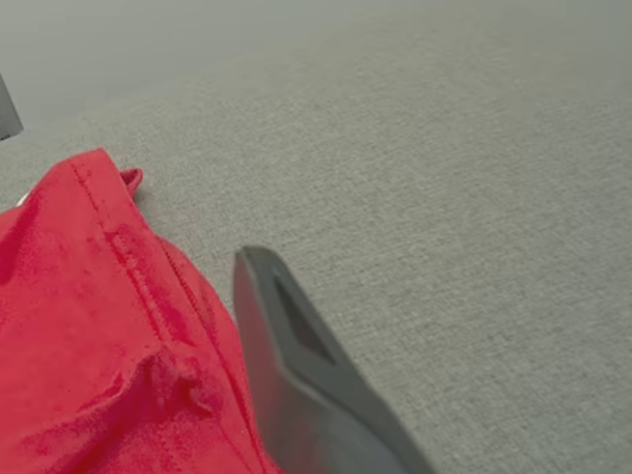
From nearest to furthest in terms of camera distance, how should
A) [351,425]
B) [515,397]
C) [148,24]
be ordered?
1. [351,425]
2. [515,397]
3. [148,24]

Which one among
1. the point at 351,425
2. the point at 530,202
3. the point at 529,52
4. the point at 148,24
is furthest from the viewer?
the point at 148,24

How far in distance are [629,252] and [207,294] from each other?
0.443ft

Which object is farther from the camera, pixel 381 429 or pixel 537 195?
pixel 537 195

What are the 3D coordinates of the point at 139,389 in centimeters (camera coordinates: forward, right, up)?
(19.5, -4.9, -4.4)

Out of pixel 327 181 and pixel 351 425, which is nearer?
pixel 351 425

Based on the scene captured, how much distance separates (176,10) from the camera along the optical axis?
27.27 inches

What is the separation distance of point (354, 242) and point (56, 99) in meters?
0.523

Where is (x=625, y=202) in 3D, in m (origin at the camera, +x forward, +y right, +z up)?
(0.283, 0.102, 0.013)

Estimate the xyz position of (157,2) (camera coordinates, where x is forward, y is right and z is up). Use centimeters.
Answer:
(68.0, -15.4, 23.9)

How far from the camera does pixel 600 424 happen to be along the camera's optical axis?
21.0cm

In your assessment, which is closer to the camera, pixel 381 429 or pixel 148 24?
pixel 381 429

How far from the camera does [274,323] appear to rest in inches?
3.67

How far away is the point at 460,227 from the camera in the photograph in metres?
0.275

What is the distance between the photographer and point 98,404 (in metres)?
0.189

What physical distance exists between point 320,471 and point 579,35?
1.214ft

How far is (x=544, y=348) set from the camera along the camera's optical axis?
0.757 feet

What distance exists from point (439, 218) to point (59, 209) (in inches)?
5.85

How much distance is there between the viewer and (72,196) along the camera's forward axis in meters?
0.281

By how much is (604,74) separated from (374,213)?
0.143m

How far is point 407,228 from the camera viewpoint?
27.7 cm

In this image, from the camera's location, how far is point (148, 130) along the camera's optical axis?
37.8cm

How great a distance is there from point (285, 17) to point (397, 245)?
52.8 centimetres
